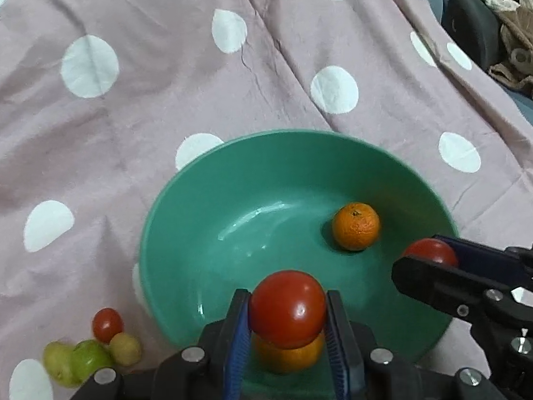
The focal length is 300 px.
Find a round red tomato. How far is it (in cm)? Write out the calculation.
Pixel: (288, 302)
Edges: (287, 270), (287, 348)
Size in the image = 348 - 270 = 78 px
True size ≈ 2.9 cm
Depth = focal length * true size / size in the image = 300 * 2.9 / 78 = 11.2 cm
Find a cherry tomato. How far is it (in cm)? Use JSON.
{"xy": [105, 324], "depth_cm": 18.6}
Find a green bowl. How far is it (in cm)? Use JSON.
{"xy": [251, 210], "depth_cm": 26.7}
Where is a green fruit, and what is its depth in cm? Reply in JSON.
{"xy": [89, 355], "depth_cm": 15.6}
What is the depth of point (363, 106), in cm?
36.7
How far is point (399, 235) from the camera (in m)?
0.24
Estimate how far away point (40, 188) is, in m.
0.24
